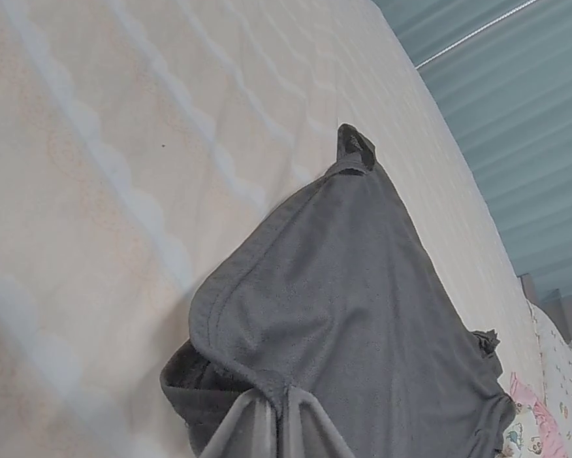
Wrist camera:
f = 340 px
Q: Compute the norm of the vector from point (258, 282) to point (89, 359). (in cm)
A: Looks like 10.1 centimetres.
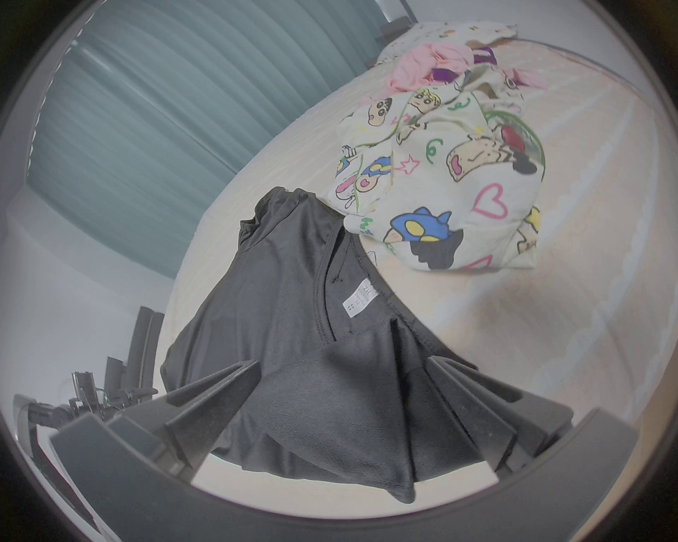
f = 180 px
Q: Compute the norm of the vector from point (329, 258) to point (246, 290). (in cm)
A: Looks like 15.1 centimetres.
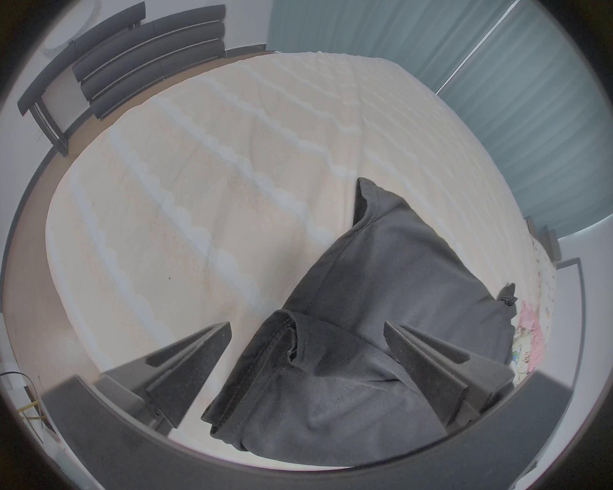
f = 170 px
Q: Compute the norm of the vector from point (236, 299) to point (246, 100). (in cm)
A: Looks like 25.4 centimetres.
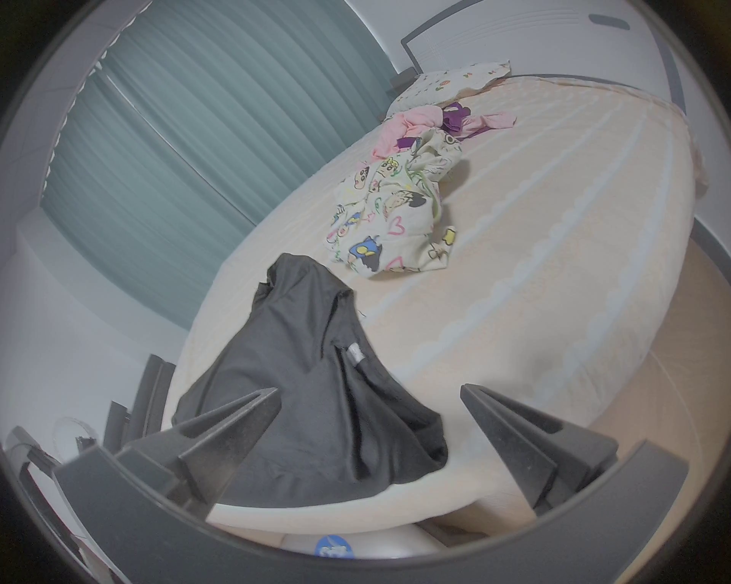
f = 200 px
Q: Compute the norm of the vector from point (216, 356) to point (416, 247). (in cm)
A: Looks like 50.8 centimetres.
